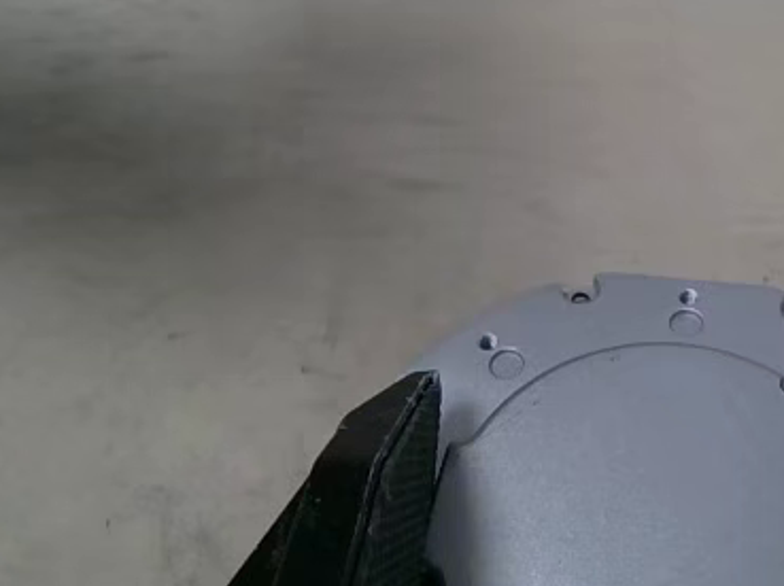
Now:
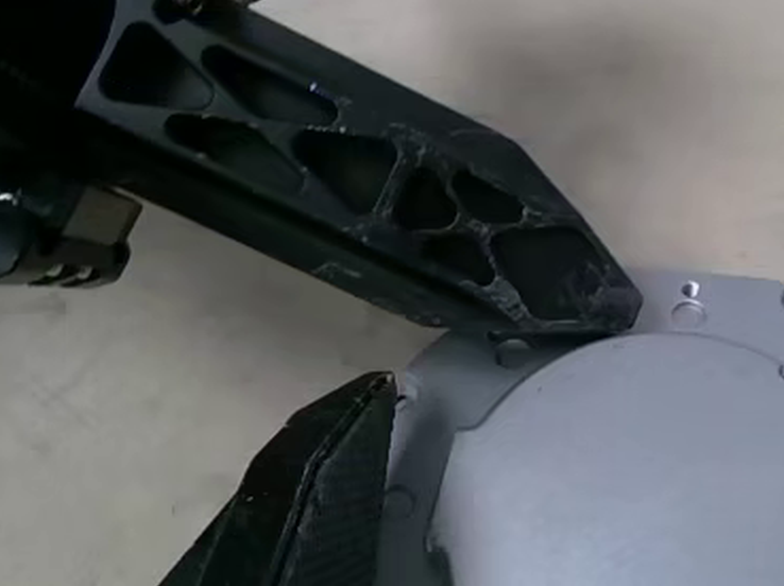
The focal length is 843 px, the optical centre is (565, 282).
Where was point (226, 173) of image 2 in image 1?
moved
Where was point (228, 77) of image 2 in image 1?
moved
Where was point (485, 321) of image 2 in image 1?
moved
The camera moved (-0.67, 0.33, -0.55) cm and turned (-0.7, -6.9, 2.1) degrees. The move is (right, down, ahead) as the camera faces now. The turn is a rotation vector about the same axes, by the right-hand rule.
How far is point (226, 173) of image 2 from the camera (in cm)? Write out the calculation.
In image 1: it moved, so can't triangulate
Depth ≈ 9.4 cm
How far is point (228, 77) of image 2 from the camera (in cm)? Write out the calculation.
In image 1: it moved, so can't triangulate
Depth ≈ 9.5 cm
